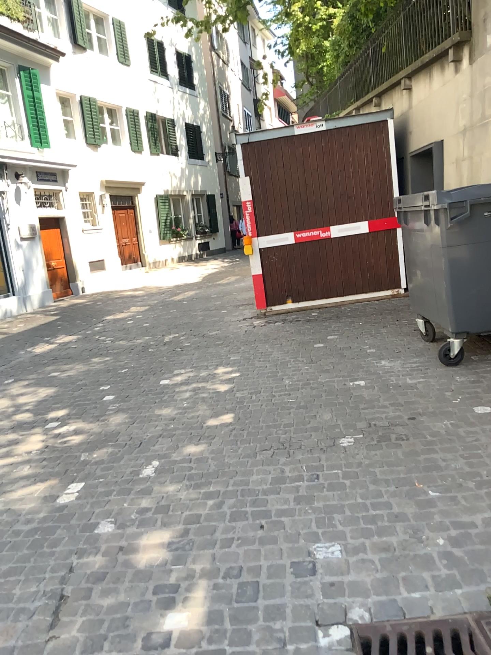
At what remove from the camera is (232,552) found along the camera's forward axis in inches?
87.6

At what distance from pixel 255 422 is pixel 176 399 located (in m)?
0.99

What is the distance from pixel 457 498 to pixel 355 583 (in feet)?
2.34

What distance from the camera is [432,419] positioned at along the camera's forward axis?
3.30 meters

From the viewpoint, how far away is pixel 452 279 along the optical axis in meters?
4.00

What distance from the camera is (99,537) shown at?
245 cm

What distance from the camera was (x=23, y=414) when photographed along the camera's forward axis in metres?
4.55

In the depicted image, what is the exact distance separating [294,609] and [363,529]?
0.53 m

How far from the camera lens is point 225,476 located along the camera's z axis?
2.90 meters

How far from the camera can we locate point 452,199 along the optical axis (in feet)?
12.7

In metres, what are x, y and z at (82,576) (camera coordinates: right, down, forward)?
(-0.66, 1.01, 2.19)

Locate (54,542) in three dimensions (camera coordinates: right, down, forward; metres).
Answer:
(-0.88, 0.98, 2.47)

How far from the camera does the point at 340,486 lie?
8.68ft

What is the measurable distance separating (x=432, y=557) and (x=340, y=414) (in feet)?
5.11

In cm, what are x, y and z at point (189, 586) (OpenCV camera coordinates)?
(-22, 98, 205)

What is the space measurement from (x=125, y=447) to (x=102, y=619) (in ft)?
5.31

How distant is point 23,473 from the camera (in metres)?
3.31

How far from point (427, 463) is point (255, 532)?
3.26 feet
